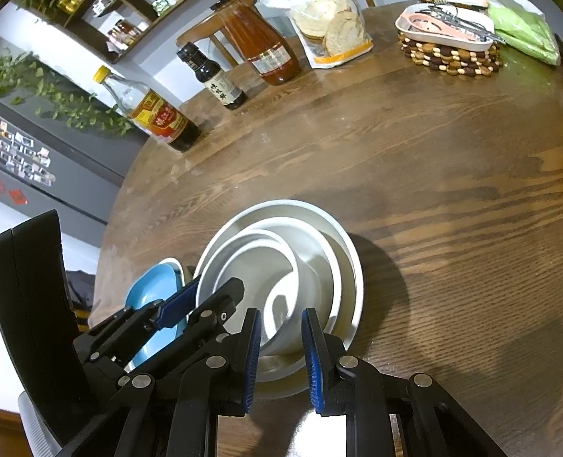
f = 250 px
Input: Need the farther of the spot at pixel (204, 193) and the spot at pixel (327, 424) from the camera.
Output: I'd go with the spot at pixel (204, 193).
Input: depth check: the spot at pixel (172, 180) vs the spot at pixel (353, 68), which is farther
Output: The spot at pixel (172, 180) is farther.
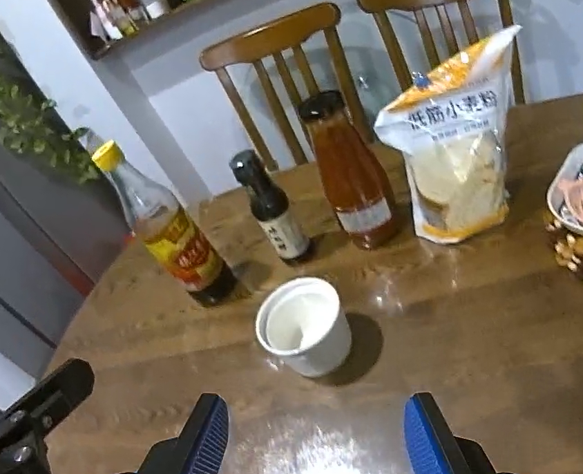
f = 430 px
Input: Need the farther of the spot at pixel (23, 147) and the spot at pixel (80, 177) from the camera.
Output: I'd go with the spot at pixel (80, 177).
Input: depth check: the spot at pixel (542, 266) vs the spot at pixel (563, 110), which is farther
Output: The spot at pixel (563, 110) is farther.
